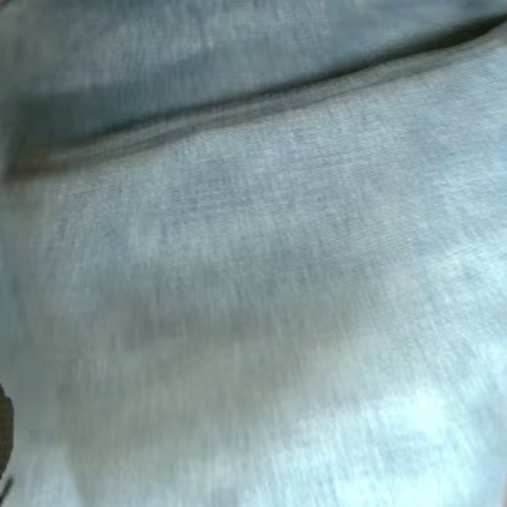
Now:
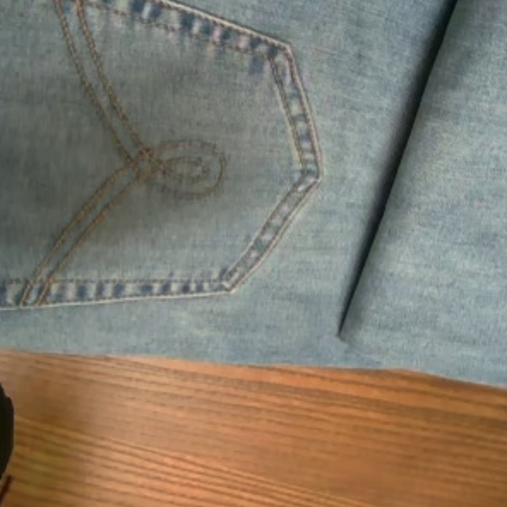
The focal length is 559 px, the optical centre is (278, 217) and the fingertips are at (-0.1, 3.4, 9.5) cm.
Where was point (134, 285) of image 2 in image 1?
out of view
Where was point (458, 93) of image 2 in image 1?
[57, 373]
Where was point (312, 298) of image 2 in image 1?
out of view
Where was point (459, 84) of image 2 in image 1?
[53, 362]
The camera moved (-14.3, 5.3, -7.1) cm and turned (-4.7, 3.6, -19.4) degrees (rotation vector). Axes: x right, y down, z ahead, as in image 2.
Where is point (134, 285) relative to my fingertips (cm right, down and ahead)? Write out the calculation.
Same point in image 1: out of view, so can't triangulate
Depth by eye ≈ 23.7 cm
Right of the camera = (x - centre x) · depth / focal length = (134 - 278) · 23.7 / 559 = -6.1 cm
Down from the camera = (y - centre y) · depth / focal length = (285 - 217) · 23.7 / 559 = 2.9 cm
Offset = (right, down, depth) - fingertips = (-6.1, 2.9, 23.7) - (-0.1, 3.4, 9.5) = (-6.0, -0.5, 14.2) cm
Between the fingers? no
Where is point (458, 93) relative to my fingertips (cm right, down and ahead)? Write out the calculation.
Same point in image 1: (57, 373)
Lens distortion: small
Corrected for the turn = (57, 373) rotated by (4.7, -3.6, 19.4) degrees = (-13, 240)
Parallax in x = -13 - 458 = -471 px
Pixels from centre = -13 - 278 = -291 px
Depth = (focal length · move right - pixels from centre · move ahead) / parallax = (559 · (-14.3) - (-291) · (-7.1)) / (-471) = (-7993.7 - 2066.1) / (-471) = -10059.8 / (-471) = 21.4 cm
Right of the camera = (x - centre x) · depth / focal length = (458 - 278) · 21.4 / 559 = 6.9 cm
Down from the camera = (y - centre y) · depth / focal length = (93 - 217) · 21.4 / 559 = -4.7 cm
Offset = (right, down, depth) - fingertips = (6.9, -4.7, 21.4) - (-0.1, 3.4, 9.5) = (7.0, -8.1, 11.9) cm
Between the fingers? no
